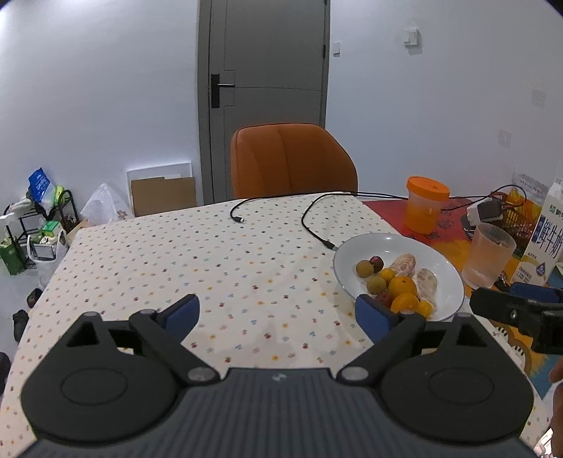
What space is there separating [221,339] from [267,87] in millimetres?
1658

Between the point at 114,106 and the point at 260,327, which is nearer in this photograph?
the point at 260,327

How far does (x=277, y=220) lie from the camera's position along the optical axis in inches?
21.12

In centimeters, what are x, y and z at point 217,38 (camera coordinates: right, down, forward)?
(-37.9, -123.1, 126.6)

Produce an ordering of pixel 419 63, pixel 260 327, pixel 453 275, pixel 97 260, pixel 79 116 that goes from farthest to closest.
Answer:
pixel 79 116, pixel 419 63, pixel 97 260, pixel 453 275, pixel 260 327

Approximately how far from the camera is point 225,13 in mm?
1184

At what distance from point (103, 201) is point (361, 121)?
1627mm

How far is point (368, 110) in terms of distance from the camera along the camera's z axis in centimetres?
127.8

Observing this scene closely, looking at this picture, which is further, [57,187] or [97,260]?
[57,187]

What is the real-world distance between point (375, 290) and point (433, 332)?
272 millimetres

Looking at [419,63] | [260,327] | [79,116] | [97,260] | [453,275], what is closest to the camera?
[260,327]

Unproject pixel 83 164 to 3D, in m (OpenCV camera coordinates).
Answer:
(-1.325, -0.480, 1.367)

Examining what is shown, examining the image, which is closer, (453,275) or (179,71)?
(453,275)

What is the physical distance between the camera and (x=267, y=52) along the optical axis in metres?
1.406

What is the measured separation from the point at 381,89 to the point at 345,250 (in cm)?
114.5

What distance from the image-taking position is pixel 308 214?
567 millimetres

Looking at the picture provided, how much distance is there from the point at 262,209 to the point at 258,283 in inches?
9.54

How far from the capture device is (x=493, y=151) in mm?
628

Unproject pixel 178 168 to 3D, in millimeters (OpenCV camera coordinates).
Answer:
(-659, -441, 1606)

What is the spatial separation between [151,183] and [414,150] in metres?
1.539

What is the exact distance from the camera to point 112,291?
0.336 meters

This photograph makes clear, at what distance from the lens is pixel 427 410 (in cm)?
4.1

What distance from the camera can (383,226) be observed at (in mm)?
530
